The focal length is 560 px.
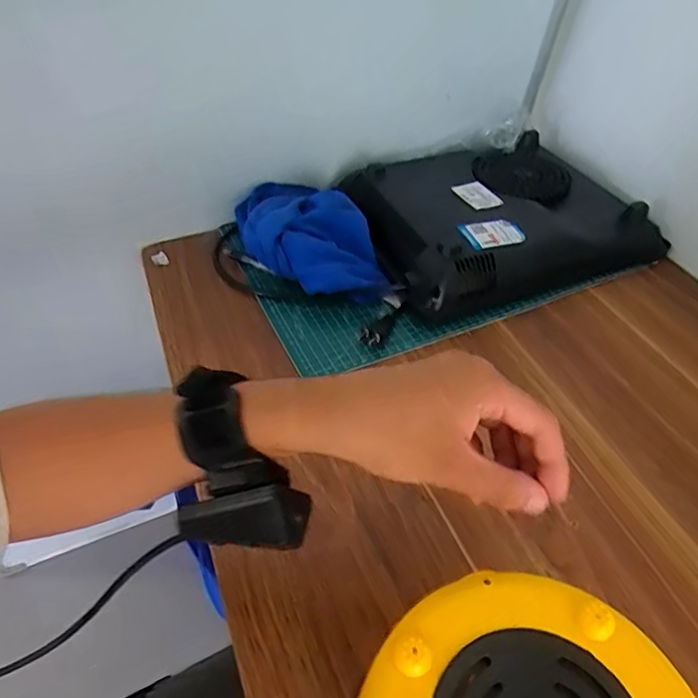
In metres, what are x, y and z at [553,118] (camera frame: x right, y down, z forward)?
(0.304, -0.342, 0.824)

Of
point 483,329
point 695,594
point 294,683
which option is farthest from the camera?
point 483,329

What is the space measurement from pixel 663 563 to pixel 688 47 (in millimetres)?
691

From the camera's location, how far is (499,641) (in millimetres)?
264

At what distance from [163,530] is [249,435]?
1.105 meters

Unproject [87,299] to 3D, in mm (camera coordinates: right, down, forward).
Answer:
(-497, -94, 1056)

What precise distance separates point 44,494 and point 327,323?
35.5cm

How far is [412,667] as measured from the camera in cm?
25.2

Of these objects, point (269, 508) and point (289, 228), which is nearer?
point (269, 508)

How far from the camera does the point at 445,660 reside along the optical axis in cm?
25.6

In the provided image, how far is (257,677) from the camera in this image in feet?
1.175

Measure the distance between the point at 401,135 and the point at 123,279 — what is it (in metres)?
0.578

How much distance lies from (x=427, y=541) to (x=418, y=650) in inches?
6.68

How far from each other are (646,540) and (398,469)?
26.8 cm

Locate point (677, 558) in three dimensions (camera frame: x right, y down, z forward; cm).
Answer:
(25.0, 16.0, 42.2)

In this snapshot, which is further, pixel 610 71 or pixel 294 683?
pixel 610 71

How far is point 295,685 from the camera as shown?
1.168ft

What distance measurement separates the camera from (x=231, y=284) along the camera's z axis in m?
0.653

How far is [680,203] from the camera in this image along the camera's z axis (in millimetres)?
682

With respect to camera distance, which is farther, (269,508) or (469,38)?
(469,38)

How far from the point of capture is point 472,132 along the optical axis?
0.809 m

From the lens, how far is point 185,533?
0.314 meters

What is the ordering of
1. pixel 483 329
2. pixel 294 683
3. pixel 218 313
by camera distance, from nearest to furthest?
pixel 294 683 < pixel 483 329 < pixel 218 313
